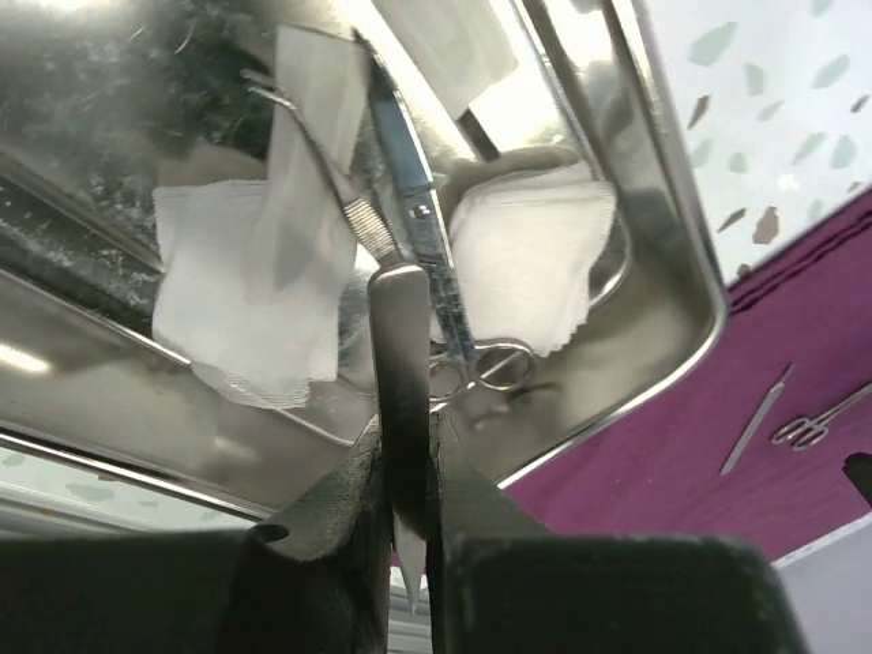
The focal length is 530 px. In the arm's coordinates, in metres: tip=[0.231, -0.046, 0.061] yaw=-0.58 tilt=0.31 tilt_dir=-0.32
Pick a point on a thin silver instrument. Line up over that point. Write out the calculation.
Thin silver instrument: at (777, 388)
Where the gripper would land: (378, 312)
Offset right in the picture ≈ 0.235 m
Offset up in the picture ≈ -0.121 m
Picture right, in the arm's axes = (cos(yaw), sin(yaw)) = (cos(-0.58), sin(-0.58)) = (0.836, -0.548)
Picture up, in the arm's axes = (-sin(yaw), cos(yaw)) = (0.548, 0.836)
Move = offset right * picture right + offset up * picture up = 0.235 * (0.836, -0.548) + (-0.121) * (0.548, 0.836) = (0.130, -0.230) m
Target = tip + move = (0.231, -0.046) + (0.130, -0.230) = (0.361, -0.276) m
Length of the move = sqrt(0.130^2 + (-0.230)^2) = 0.264 m
Lined up before moving (within 0.02 m)? 0.264 >= 0.02, so no
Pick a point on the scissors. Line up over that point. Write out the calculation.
Scissors: at (473, 361)
Where the gripper would land: (378, 312)
Offset right in the picture ≈ 0.033 m
Offset up in the picture ≈ -0.029 m
Picture right, in the arm's axes = (cos(yaw), sin(yaw)) = (cos(-0.58), sin(-0.58)) = (0.836, -0.548)
Picture up, in the arm's axes = (-sin(yaw), cos(yaw)) = (0.548, 0.836)
Move = offset right * picture right + offset up * picture up = 0.033 * (0.836, -0.548) + (-0.029) * (0.548, 0.836) = (0.012, -0.042) m
Target = tip + move = (0.231, -0.046) + (0.012, -0.042) = (0.243, -0.088) m
Length of the move = sqrt(0.012^2 + (-0.042)^2) = 0.044 m
Lined up before moving (within 0.02 m)? 0.044 >= 0.02, so no
